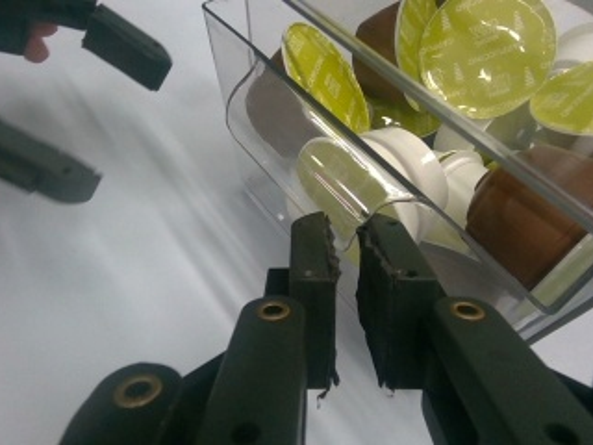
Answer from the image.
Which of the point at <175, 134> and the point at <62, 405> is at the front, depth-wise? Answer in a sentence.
The point at <62, 405> is closest.
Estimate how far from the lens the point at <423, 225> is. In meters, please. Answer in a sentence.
I'd estimate 0.109 m.
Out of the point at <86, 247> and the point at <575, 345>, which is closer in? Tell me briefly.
Going with the point at <575, 345>.
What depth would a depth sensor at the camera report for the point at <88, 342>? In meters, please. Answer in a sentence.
The depth is 0.183 m.
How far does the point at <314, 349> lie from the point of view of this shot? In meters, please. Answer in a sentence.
The camera is 0.076 m from the point at <314, 349>.
